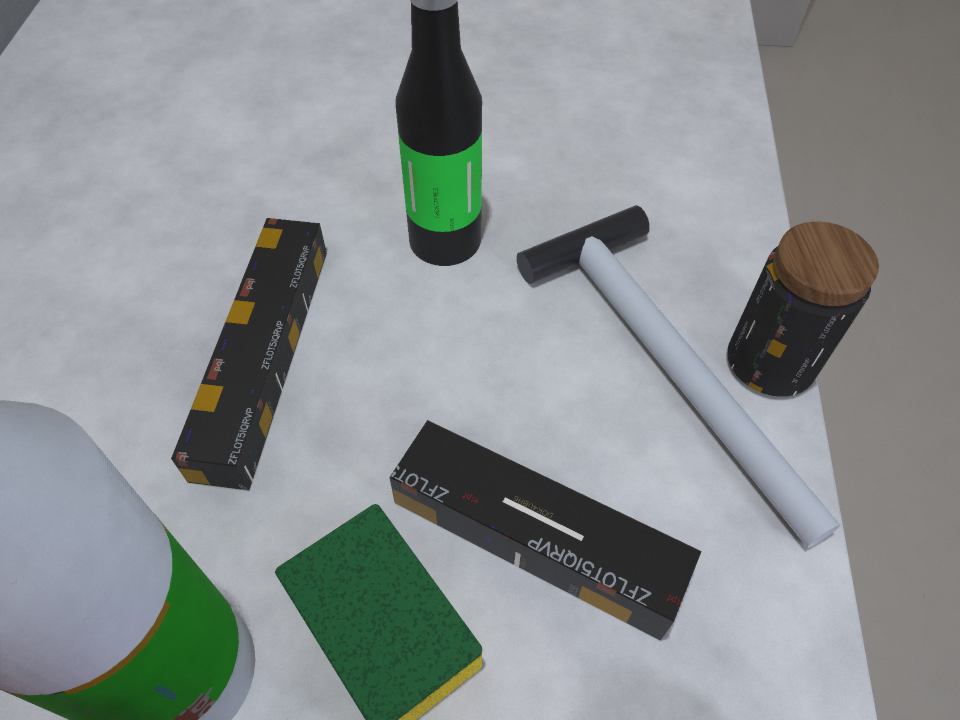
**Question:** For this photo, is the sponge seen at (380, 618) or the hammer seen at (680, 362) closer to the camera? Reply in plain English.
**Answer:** Pretty sure it's the sponge.

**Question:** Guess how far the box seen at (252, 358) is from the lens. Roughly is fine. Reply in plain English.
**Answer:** I'd say 544 millimetres.

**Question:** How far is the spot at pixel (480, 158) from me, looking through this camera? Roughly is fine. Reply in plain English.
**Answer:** Approximately 576 millimetres.

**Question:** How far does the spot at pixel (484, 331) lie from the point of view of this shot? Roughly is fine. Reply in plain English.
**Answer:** It's about 603 millimetres away.

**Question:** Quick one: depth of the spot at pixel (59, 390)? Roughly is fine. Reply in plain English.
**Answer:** Somewhere near 572 millimetres.

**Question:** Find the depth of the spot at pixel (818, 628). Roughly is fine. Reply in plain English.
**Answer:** The camera is 478 millimetres from the spot at pixel (818, 628).

